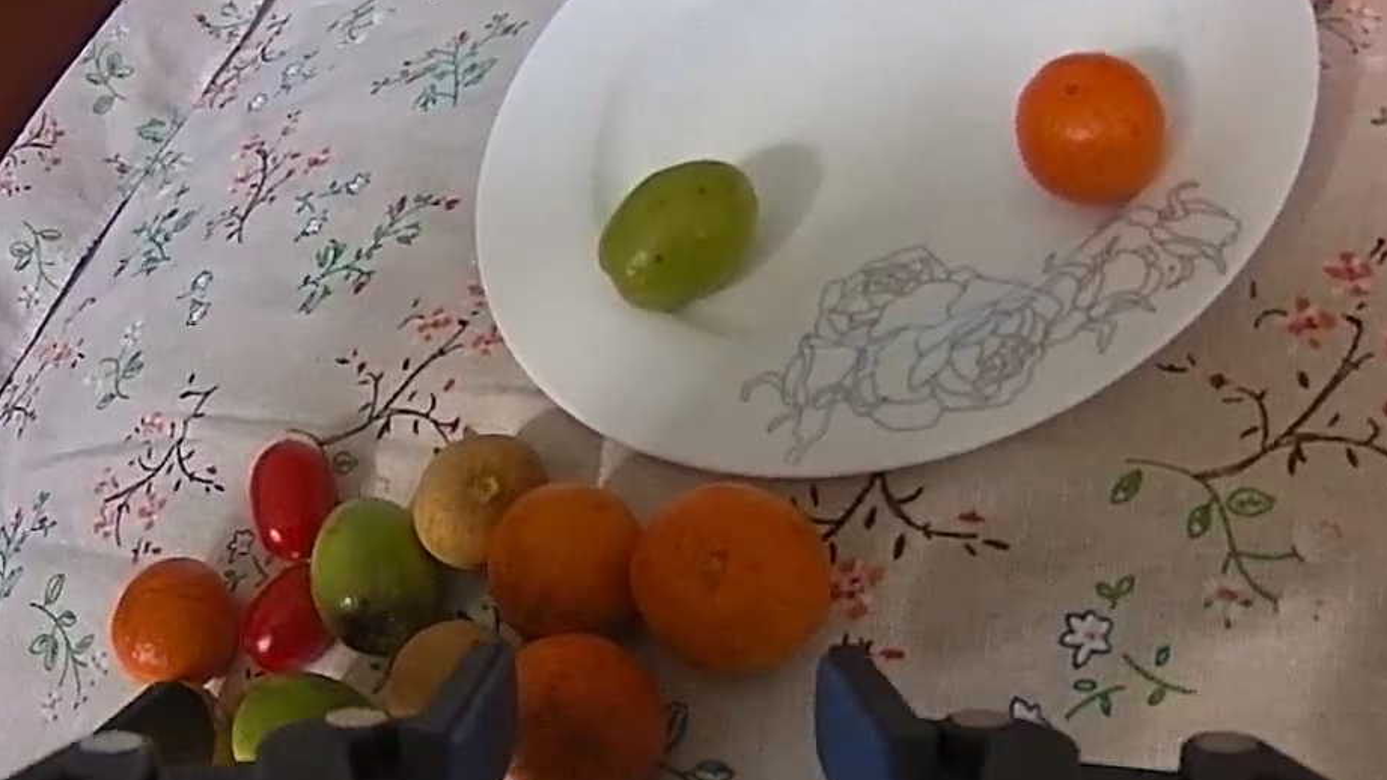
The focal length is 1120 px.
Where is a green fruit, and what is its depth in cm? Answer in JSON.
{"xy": [675, 238], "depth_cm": 22.8}
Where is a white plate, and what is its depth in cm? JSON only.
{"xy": [842, 15], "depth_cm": 26.9}
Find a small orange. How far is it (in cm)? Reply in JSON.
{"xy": [1086, 116], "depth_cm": 19.2}
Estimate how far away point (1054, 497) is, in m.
0.187
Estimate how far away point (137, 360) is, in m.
0.335
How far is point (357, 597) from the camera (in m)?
0.219
